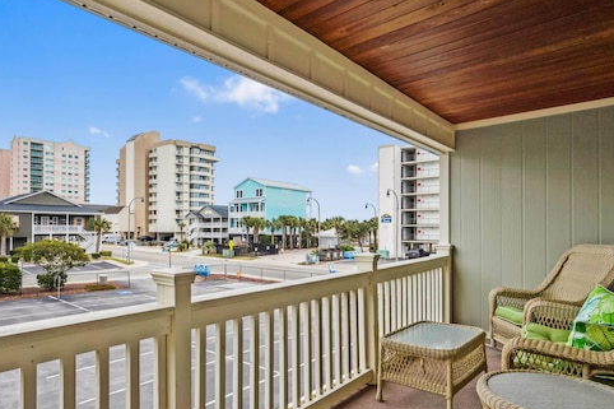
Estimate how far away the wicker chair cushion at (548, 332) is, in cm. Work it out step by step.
Opposite edges: (522, 329), (568, 338)
Real size ≈ 34.1 cm
Apparent size = √((568 − 522)² + (338 − 329)²) = 47 px
Focal length ≈ 400 px
Distance from the camera = focal length × real size / apparent size = 400 × 34.1 / 47 = 290.2 cm
